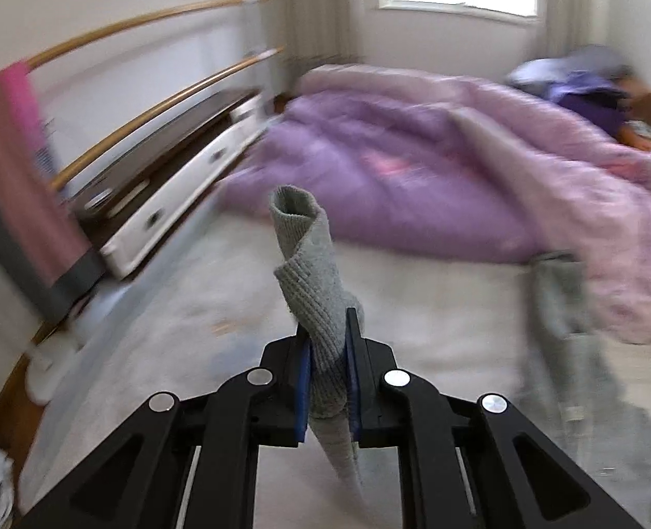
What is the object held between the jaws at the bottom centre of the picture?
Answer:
It is a piece of grey ribbed knit fabric, bunched into a narrow upright shape.
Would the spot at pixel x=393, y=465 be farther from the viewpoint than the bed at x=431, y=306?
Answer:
No
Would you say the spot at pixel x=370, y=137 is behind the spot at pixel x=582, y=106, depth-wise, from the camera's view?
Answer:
No
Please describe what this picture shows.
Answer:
A black two-fingered gripper holds up a piece of grey ribbed fabric in a bedroom, above a pale surface with rumpled purple and pink bedding behind it.
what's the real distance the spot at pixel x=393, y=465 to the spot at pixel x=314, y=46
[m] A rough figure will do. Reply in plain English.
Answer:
Measured in 3D, the distance from the spot at pixel x=393, y=465 to the spot at pixel x=314, y=46 is 3.18 m.
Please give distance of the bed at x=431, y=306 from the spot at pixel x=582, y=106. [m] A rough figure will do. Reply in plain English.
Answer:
The vector from the bed at x=431, y=306 to the spot at pixel x=582, y=106 has a length of 1.89 m.
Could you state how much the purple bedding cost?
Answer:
The price of the bedding cannot be determined from the photograph.
